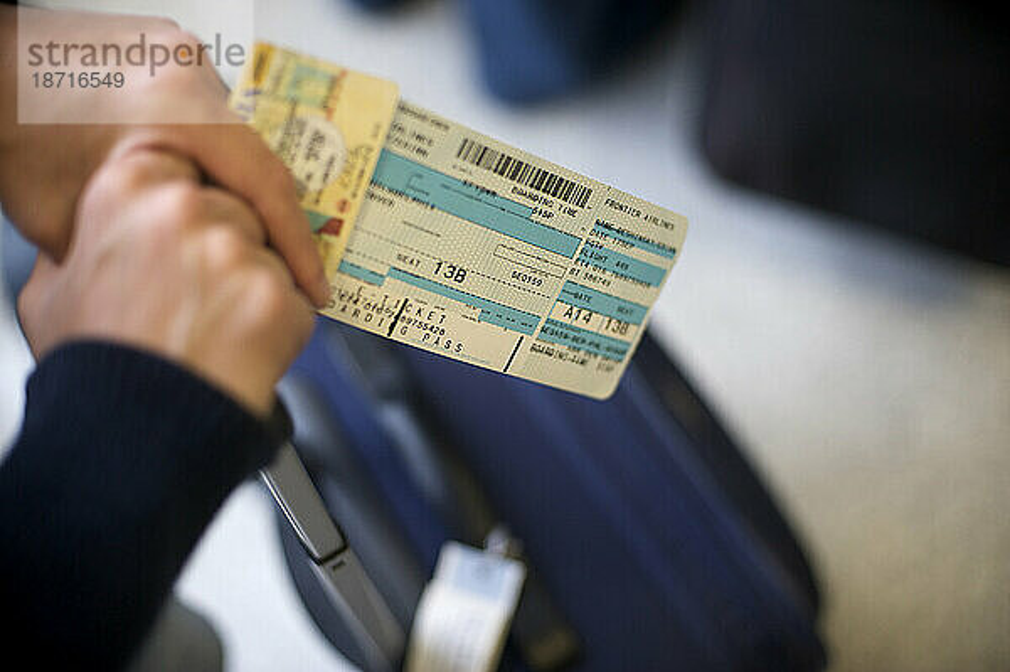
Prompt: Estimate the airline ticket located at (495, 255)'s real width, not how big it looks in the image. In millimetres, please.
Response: 86 millimetres

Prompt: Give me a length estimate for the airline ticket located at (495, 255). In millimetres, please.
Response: 187 millimetres

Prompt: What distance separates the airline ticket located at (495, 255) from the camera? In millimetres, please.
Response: 413 millimetres

